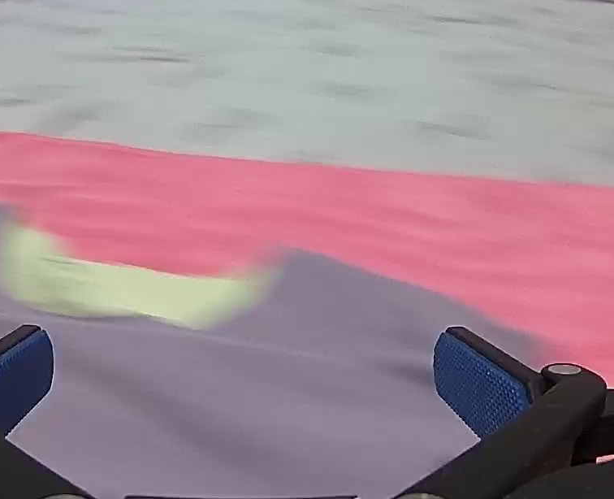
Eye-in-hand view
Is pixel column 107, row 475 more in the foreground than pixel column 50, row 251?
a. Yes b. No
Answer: a. Yes
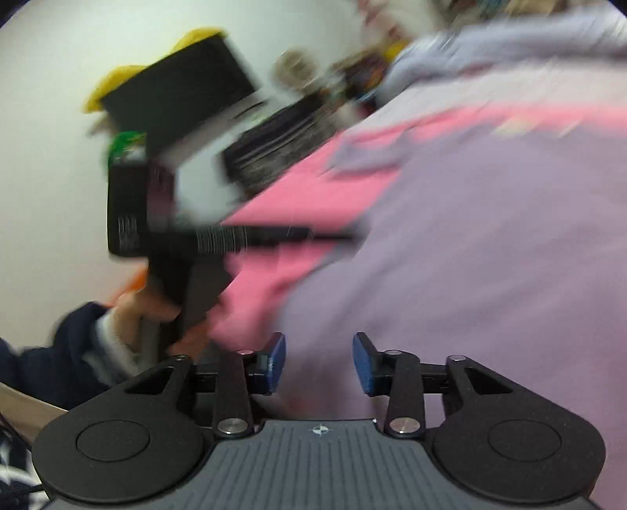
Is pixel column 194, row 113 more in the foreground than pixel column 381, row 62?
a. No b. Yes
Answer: b. Yes
